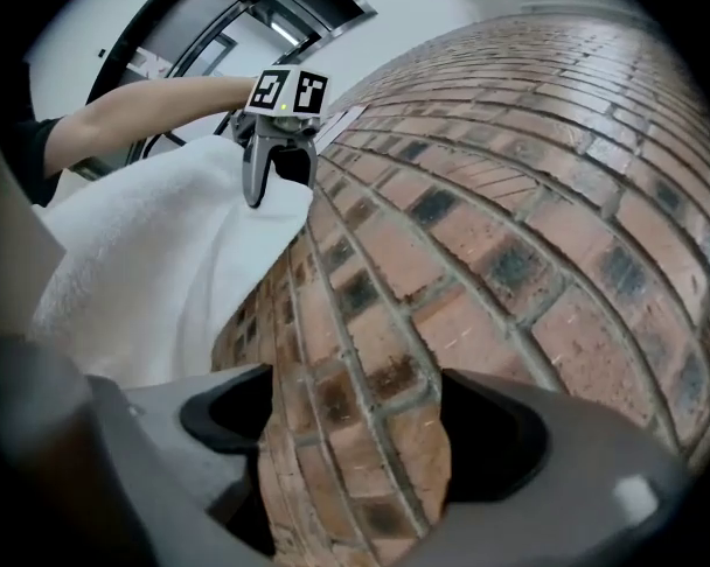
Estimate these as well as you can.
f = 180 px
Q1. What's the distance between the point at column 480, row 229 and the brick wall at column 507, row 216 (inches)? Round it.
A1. Somewhere around 1 in.

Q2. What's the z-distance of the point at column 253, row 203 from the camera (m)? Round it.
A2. About 0.21 m from the camera.

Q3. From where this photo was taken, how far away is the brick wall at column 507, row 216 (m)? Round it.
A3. Somewhere near 0.11 m.

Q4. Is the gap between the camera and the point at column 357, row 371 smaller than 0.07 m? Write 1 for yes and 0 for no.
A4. 0

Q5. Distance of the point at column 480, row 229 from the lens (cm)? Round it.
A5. 12 cm.

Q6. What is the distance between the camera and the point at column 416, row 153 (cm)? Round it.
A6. Estimated at 21 cm.

